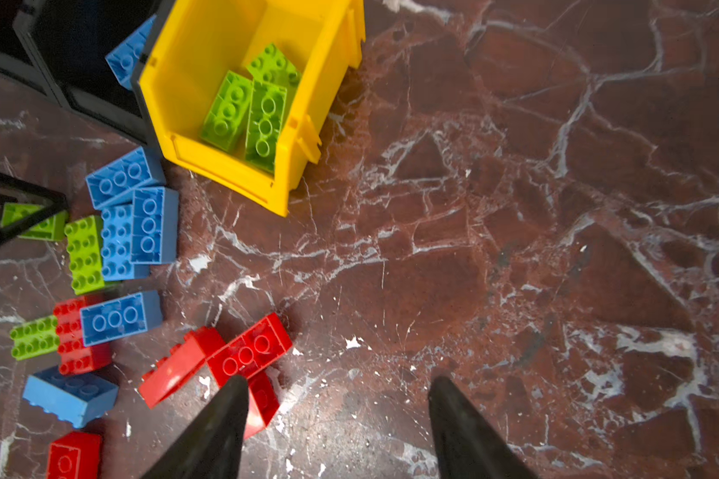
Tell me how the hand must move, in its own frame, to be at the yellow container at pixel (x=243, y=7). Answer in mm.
It's 85 millimetres to the left, 132 millimetres up and 249 millimetres forward in the gripper's frame.
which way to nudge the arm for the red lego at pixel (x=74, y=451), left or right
I'd say left.
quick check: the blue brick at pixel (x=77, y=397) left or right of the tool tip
Left, no doubt.
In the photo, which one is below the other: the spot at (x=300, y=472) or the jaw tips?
In the photo, the spot at (x=300, y=472) is below the jaw tips.
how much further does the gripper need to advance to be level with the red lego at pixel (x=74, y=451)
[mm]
I'd say 81 millimetres.
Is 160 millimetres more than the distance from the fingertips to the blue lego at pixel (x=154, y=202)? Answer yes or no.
no
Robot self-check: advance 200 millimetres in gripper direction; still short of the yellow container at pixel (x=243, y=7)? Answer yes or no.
yes
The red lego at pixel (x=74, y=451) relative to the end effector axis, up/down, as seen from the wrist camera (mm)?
Offset is 197 millimetres down.
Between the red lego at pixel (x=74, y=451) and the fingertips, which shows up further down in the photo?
The red lego at pixel (x=74, y=451) is further down in the photo.
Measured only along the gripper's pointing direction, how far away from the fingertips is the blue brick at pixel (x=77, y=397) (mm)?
That'd be 96 millimetres.
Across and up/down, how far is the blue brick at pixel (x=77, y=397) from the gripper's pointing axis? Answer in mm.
To center the blue brick at pixel (x=77, y=397) on the tool axis, the gripper moves 223 millimetres to the left and 149 millimetres down.
